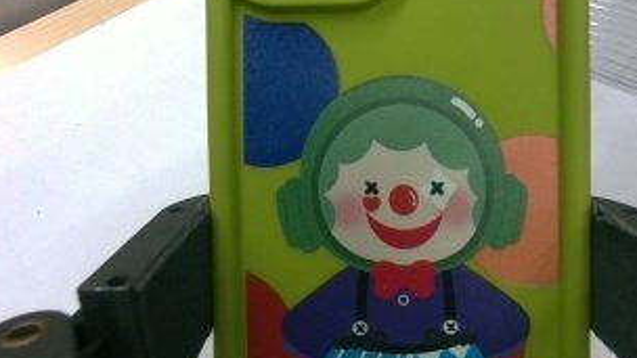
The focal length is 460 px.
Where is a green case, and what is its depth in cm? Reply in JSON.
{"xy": [399, 68], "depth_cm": 7.7}
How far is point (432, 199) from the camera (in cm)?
7.8
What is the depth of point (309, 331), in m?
0.08
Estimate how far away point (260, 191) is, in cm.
7.9
